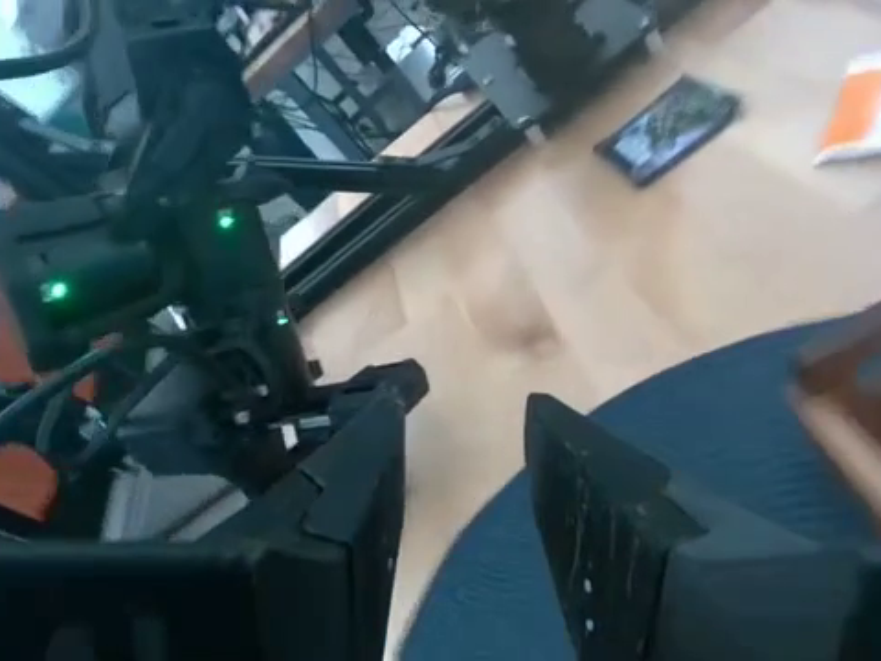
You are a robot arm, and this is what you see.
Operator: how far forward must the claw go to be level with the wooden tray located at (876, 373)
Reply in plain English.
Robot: The fingertips would draw even with the wooden tray after a forward move of 70 millimeters.
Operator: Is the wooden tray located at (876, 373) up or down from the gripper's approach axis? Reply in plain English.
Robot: In the gripper's own frame, the vertical direction toward the wooden tray located at (876, 373) is down.
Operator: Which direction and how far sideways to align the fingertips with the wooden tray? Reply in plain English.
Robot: The left-right offset of the wooden tray with respect to the end effector is 133 millimeters to the right.
